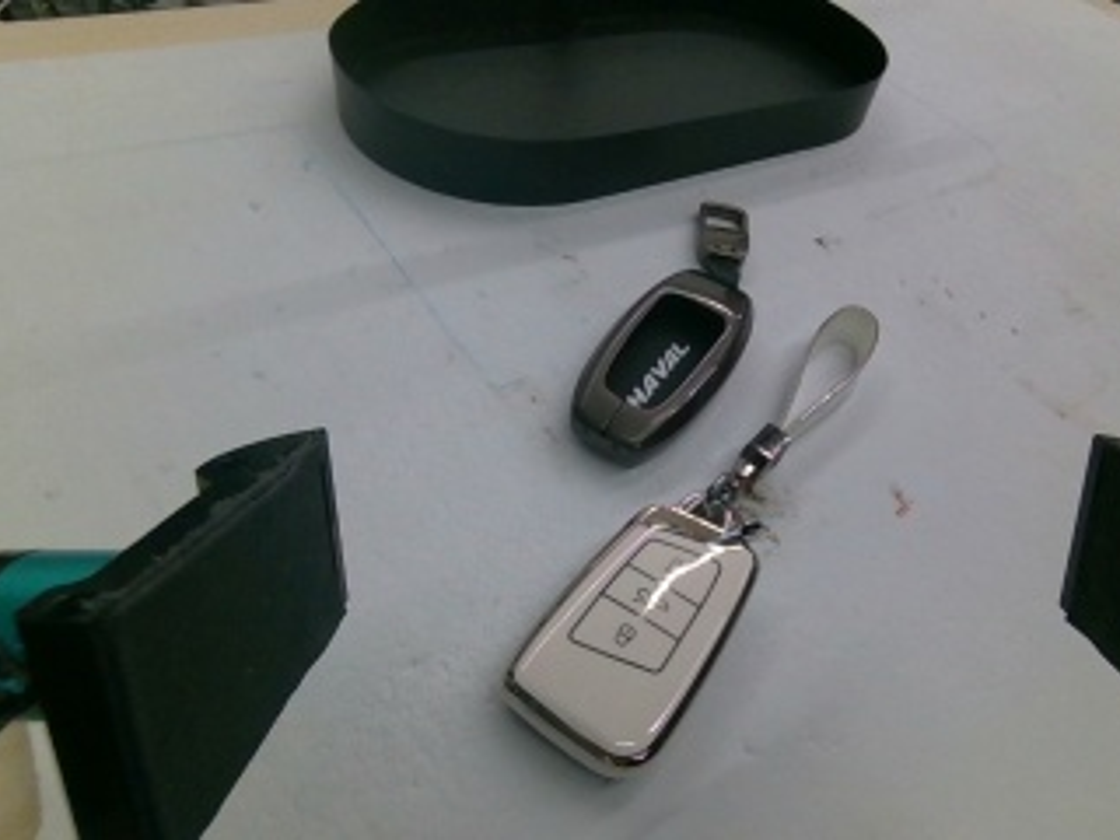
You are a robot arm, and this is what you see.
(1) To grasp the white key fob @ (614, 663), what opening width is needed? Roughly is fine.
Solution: That'd be about 0.04m.
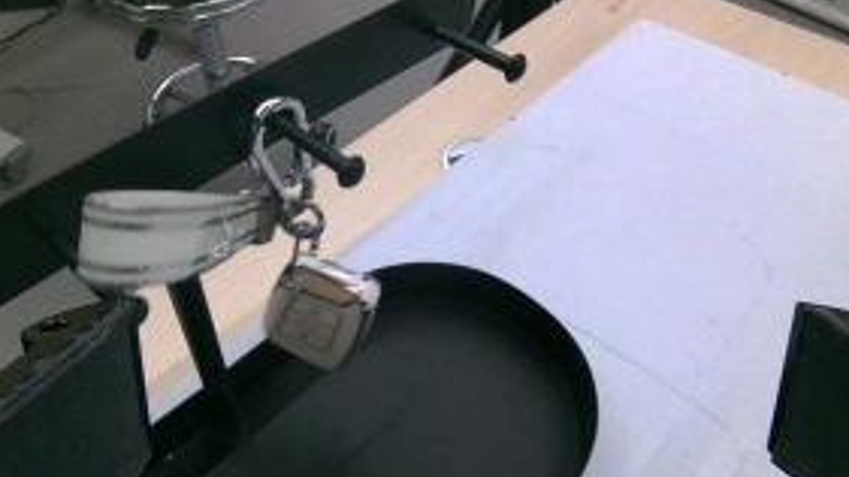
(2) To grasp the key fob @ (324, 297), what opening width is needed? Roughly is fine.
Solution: That'd be about 0.04m.
